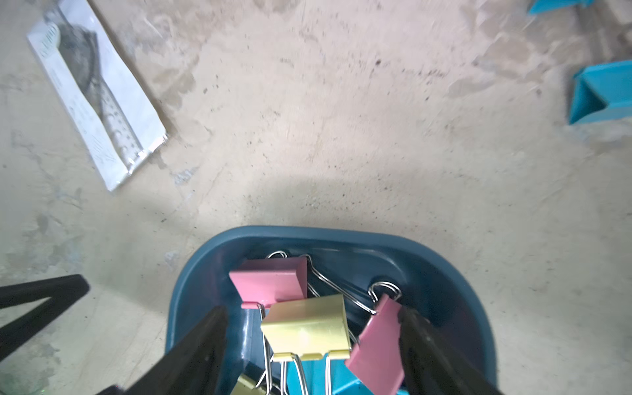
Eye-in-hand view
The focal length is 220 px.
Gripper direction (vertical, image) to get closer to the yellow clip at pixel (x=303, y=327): down.
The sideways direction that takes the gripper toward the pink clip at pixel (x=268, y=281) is left.
